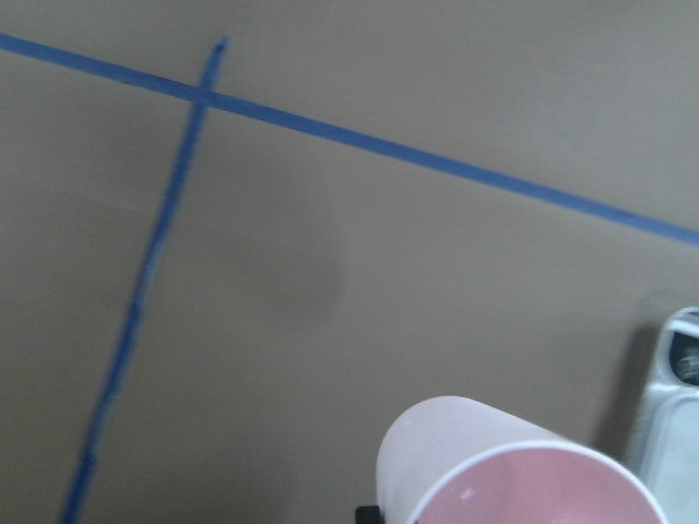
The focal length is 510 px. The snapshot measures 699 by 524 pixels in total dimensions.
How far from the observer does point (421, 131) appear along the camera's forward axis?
342 mm

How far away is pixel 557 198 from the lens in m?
0.351

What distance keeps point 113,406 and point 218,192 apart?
150 mm

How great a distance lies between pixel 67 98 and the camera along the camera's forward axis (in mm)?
318

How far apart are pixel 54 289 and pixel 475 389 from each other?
27.8cm

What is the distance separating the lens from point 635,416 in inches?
13.95

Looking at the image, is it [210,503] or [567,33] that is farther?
[567,33]

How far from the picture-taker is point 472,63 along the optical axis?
0.346 m

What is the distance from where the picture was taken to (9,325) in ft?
1.025

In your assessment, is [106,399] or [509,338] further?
[509,338]

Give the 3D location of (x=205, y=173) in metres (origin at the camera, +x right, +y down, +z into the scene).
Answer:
(-0.093, -0.059, 0.326)

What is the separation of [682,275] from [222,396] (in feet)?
1.077

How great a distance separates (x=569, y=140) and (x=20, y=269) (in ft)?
1.212

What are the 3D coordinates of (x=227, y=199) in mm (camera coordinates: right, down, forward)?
(-79, -42, 328)

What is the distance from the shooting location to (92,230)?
1.044ft

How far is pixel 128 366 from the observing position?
1.046ft

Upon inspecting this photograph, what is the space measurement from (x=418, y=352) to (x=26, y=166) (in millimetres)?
275

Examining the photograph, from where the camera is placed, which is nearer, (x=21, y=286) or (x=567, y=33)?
(x=21, y=286)

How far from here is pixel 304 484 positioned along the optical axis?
329mm

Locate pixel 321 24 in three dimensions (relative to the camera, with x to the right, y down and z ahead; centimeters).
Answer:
(-1.9, -15.9, 33.6)

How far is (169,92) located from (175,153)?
0.129 feet
